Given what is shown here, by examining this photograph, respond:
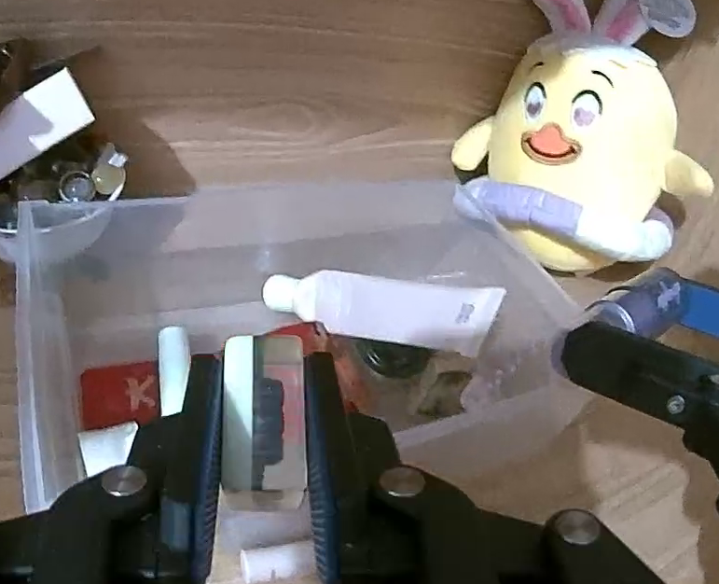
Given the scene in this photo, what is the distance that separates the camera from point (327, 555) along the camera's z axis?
7.6 cm

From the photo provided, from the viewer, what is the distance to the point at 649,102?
357 millimetres

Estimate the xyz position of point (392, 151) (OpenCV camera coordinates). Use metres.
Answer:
(0.028, -0.115, 0.463)

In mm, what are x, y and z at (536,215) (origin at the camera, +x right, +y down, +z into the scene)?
(120, -49, 372)

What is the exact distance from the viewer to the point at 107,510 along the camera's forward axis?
71 millimetres

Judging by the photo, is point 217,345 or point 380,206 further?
point 380,206

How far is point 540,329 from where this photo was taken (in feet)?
1.008

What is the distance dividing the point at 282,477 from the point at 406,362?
179mm

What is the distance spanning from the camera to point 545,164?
1.264 feet

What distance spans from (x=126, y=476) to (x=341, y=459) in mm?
34

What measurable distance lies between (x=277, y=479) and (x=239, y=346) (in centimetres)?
3.0

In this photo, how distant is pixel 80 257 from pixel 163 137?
0.452 feet

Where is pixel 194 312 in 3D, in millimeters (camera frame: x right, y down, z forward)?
(-95, 12, 322)

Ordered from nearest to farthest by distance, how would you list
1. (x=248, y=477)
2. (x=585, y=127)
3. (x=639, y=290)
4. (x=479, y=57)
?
(x=248, y=477)
(x=639, y=290)
(x=585, y=127)
(x=479, y=57)

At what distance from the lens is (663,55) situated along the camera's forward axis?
1.336 feet

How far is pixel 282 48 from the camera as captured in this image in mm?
365

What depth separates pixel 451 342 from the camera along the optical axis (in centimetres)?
23.7

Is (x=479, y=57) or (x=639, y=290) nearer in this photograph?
(x=639, y=290)

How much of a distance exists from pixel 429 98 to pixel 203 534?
0.422 m

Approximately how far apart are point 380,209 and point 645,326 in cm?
19.1

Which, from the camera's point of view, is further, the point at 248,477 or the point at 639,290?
the point at 639,290

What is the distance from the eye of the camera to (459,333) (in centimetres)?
23.7

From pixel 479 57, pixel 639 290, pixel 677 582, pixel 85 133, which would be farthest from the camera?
pixel 479 57
